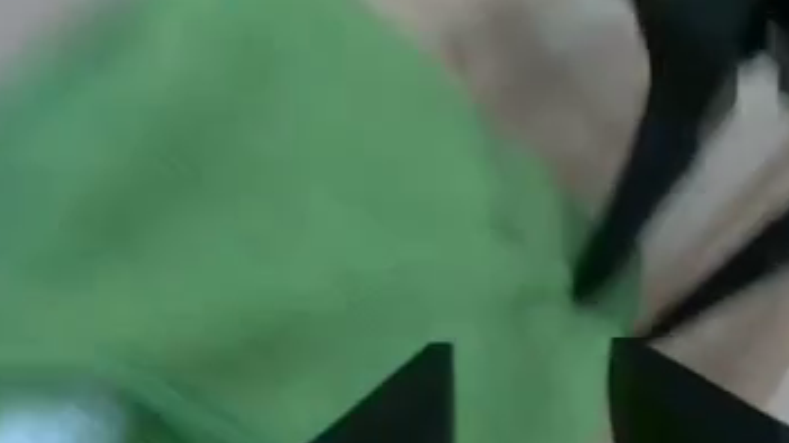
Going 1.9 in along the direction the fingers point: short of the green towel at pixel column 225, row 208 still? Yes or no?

yes

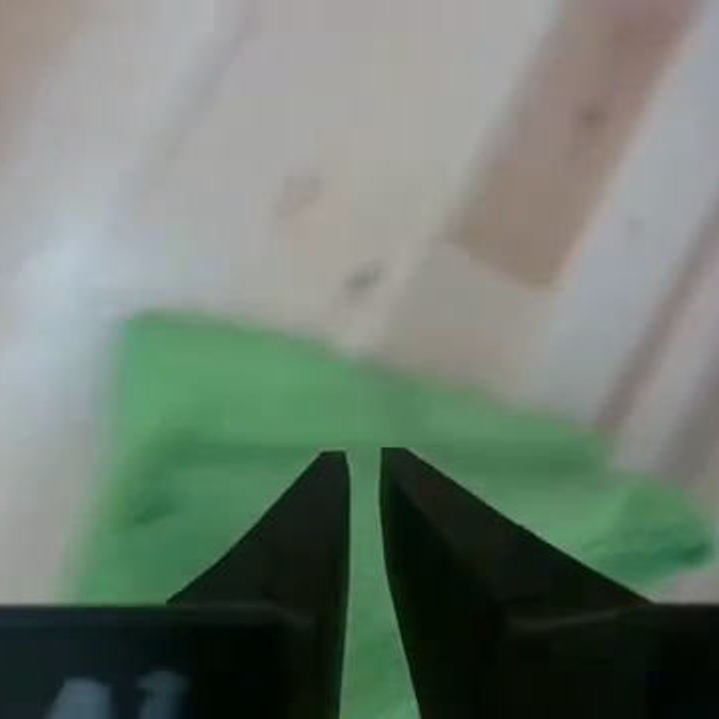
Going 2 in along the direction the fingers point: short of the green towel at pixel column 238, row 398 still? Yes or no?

yes

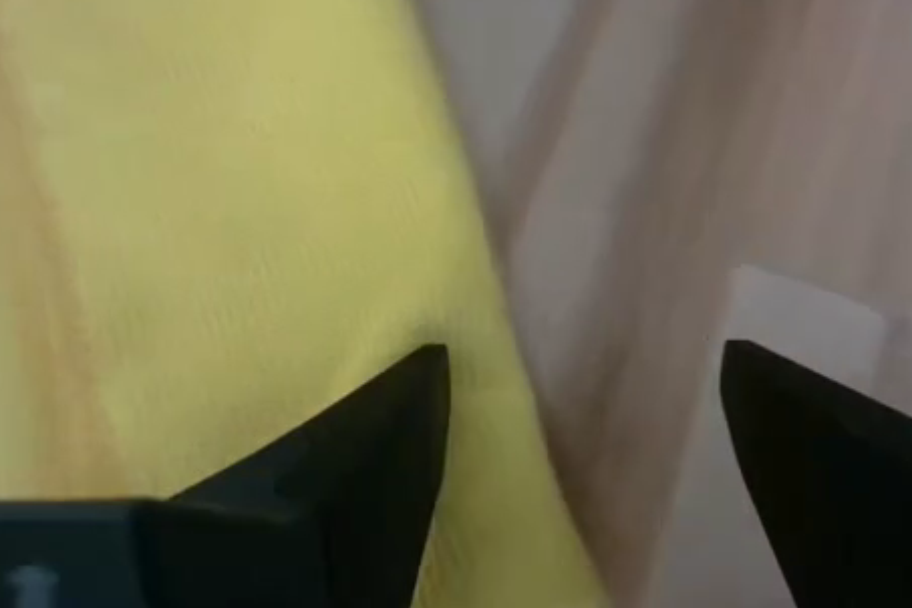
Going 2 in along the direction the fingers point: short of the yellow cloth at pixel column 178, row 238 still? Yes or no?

no

